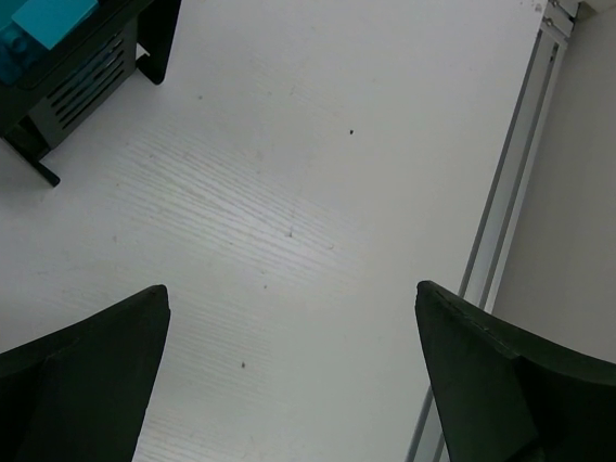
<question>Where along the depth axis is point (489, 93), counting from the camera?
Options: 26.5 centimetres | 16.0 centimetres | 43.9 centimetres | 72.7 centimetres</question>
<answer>43.9 centimetres</answer>
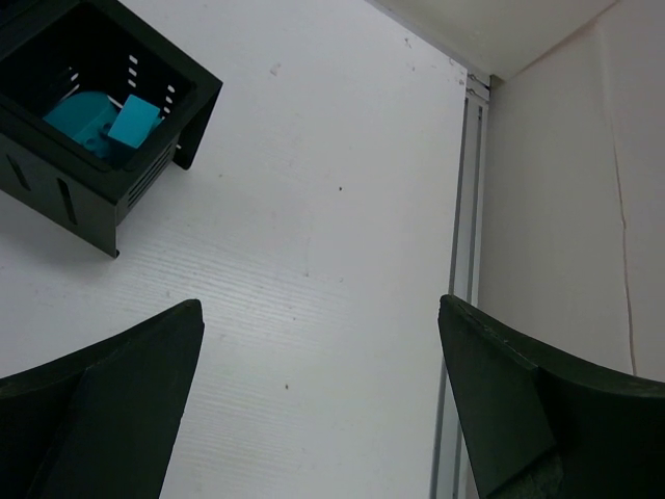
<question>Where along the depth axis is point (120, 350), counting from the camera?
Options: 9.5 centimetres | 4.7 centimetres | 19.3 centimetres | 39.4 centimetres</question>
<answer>9.5 centimetres</answer>
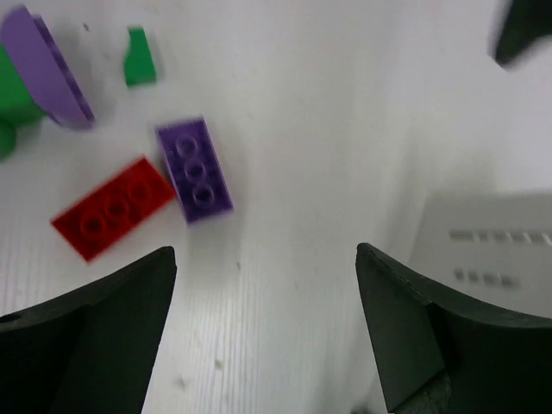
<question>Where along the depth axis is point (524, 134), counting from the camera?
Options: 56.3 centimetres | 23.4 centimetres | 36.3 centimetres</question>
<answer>36.3 centimetres</answer>
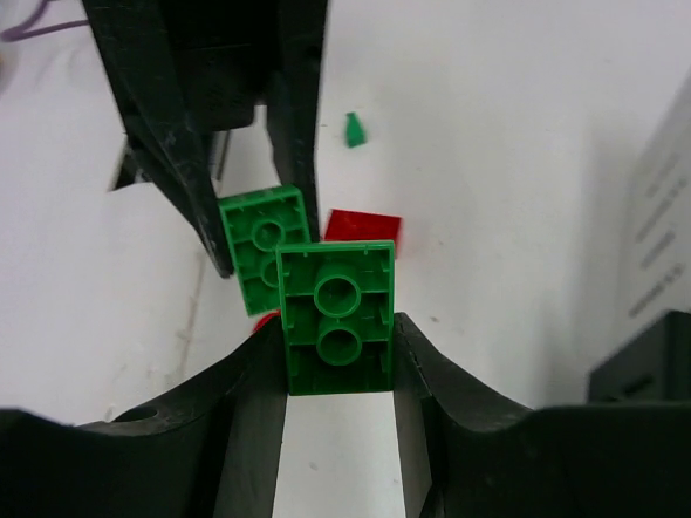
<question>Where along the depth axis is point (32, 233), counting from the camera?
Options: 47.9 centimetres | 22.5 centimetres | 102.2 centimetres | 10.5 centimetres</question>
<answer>47.9 centimetres</answer>
